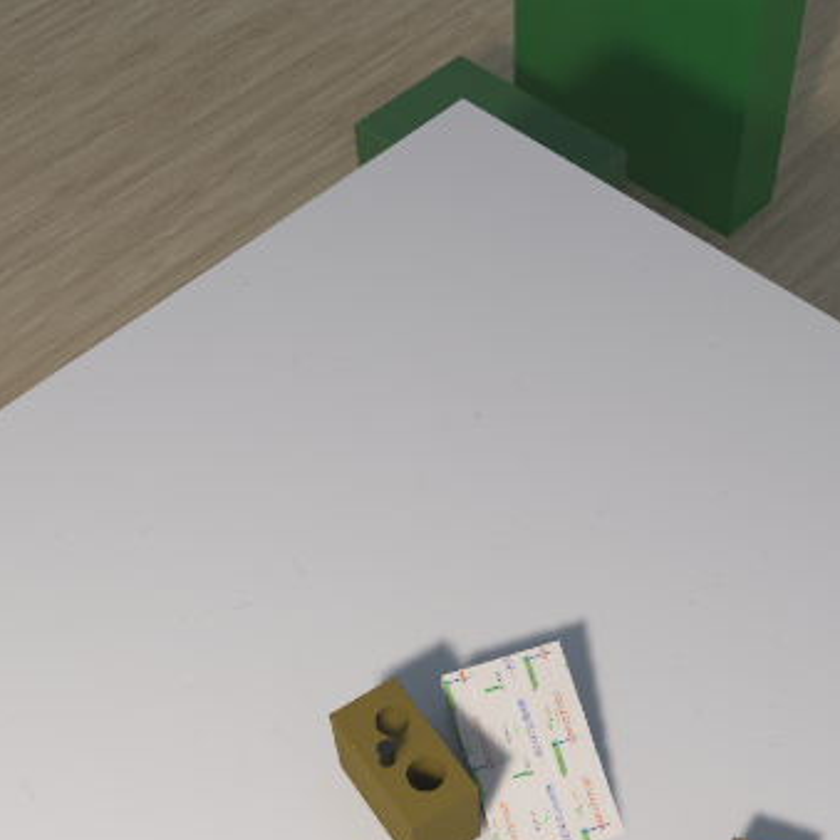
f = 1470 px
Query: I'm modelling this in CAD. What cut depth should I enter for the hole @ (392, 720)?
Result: Around 1.1 centimetres.
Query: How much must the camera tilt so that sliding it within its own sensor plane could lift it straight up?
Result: Around 49 degrees.
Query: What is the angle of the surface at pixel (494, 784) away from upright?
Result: Around 71 degrees.
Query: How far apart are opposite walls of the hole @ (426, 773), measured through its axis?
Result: Around 2.5 centimetres.
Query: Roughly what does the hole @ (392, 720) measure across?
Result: Around 2.3 centimetres.
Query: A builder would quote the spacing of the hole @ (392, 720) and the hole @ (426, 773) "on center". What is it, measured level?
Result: Around 4.5 centimetres.
